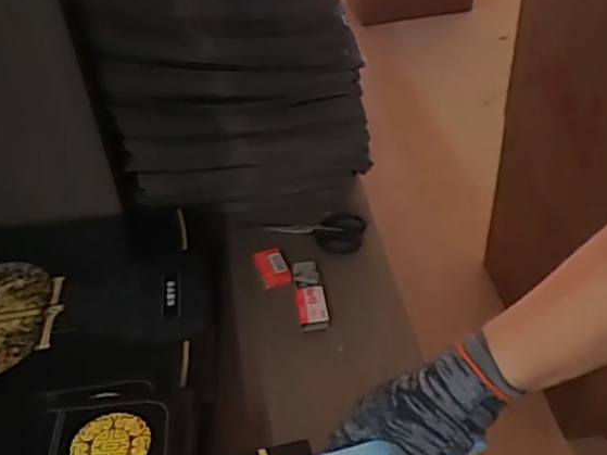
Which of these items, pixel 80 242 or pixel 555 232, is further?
pixel 555 232

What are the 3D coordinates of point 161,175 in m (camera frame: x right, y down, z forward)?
(-0.167, -0.061, 0.746)

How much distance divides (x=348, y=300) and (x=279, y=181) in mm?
195

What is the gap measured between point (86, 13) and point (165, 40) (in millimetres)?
80

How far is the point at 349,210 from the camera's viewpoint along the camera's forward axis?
828mm

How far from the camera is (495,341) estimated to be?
15.85 inches

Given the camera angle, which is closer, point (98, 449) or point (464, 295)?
point (98, 449)

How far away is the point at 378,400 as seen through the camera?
420 millimetres

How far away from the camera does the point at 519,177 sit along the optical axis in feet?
4.933

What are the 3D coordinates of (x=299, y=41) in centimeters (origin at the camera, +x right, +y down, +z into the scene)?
(-0.5, -20.1, 68.2)

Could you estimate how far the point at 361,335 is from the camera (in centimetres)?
62.1

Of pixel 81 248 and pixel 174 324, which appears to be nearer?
pixel 174 324

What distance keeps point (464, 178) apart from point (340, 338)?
146.0cm

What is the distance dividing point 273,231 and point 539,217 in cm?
106.9

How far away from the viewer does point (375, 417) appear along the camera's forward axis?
1.354 ft

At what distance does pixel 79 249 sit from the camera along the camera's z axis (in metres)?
0.687

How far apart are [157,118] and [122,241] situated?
0.141 m

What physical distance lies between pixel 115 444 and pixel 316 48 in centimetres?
44.8

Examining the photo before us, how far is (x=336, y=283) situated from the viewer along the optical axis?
68.0 cm

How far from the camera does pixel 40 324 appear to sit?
2.017 ft

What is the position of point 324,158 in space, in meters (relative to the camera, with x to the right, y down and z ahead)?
(0.025, -0.085, 0.766)

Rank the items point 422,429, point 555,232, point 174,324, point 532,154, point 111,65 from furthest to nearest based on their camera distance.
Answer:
point 555,232, point 532,154, point 111,65, point 174,324, point 422,429

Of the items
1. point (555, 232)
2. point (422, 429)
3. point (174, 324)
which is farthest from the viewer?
point (555, 232)
